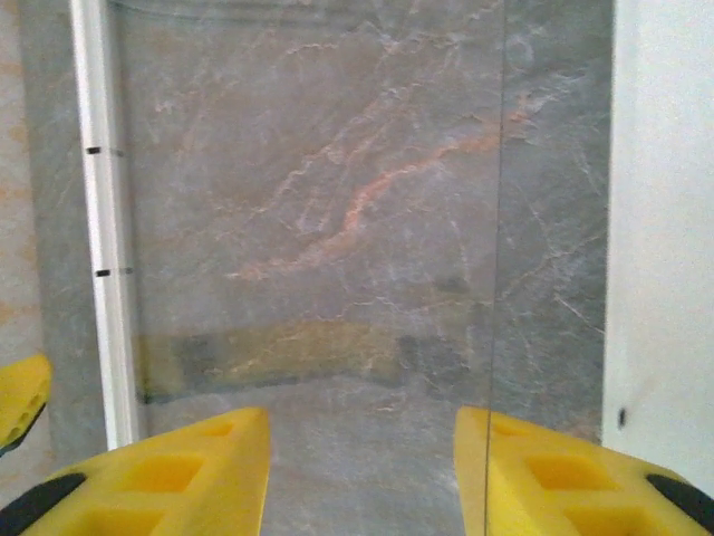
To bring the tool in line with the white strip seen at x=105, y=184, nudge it left.
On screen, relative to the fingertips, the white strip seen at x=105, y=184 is higher.
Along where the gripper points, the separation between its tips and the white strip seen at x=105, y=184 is 21.9 cm.
